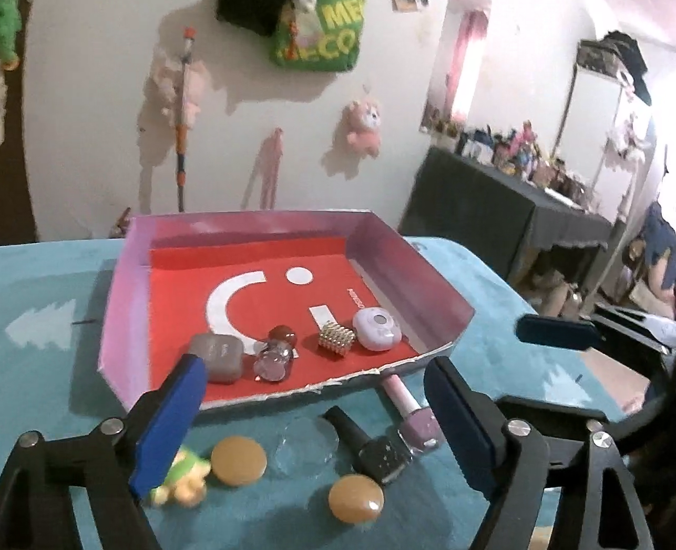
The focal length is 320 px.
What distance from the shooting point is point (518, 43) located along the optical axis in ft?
4.318

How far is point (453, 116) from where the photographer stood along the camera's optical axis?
4.756 feet

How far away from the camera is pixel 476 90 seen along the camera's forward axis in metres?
1.415

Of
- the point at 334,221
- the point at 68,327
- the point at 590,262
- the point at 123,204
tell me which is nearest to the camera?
the point at 68,327

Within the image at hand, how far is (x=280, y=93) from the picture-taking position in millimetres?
1102

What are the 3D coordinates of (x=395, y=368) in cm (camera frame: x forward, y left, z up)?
(26.6, -5.0, -7.9)

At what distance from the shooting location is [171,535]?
5.32 inches

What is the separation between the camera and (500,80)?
56.42 inches

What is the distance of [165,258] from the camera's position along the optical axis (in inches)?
13.39

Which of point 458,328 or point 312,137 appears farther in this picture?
point 312,137

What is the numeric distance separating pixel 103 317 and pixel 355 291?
29.0 cm

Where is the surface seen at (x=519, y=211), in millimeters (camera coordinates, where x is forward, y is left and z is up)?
(1083, -695, 236)

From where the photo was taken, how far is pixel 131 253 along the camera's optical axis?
28.1 cm

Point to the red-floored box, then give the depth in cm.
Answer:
[127,285], 25.6 cm

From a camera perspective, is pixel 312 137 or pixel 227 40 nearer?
pixel 227 40

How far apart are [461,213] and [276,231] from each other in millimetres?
1166

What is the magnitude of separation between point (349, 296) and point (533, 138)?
6.539 ft

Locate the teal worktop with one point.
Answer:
[1,411]

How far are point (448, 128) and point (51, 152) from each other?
69.97 inches
